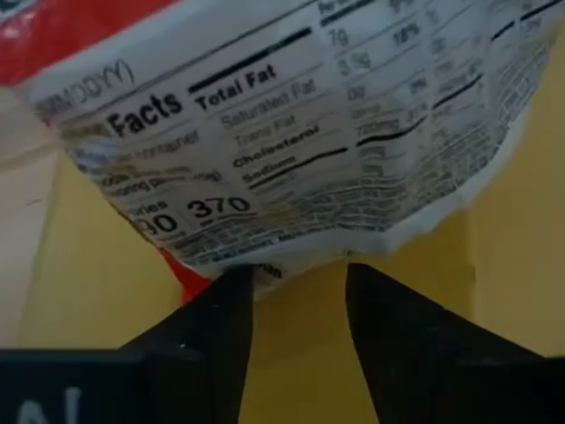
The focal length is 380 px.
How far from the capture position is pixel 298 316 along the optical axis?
134 millimetres

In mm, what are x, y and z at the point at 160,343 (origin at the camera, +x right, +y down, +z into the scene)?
(-20, 21, 60)

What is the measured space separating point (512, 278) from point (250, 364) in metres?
0.10

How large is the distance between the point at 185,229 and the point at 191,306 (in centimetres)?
1.7

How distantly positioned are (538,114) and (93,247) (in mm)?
181

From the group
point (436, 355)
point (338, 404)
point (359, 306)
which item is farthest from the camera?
point (338, 404)

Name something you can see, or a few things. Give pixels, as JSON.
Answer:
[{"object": "flat red-and-white plastic noodle packet", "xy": [292, 130]}]

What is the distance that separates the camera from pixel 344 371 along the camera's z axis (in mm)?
128

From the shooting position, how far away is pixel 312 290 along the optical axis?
13.6 centimetres

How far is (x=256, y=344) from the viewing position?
0.432ft

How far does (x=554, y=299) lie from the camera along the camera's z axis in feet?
0.43

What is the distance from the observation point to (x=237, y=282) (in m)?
0.09

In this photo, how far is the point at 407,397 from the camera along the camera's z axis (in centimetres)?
7.1

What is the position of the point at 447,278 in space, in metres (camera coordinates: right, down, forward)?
(0.058, 0.023, 0.135)

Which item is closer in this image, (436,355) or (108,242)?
(436,355)

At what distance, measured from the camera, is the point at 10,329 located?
0.14 meters

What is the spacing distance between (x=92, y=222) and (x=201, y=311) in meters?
0.10
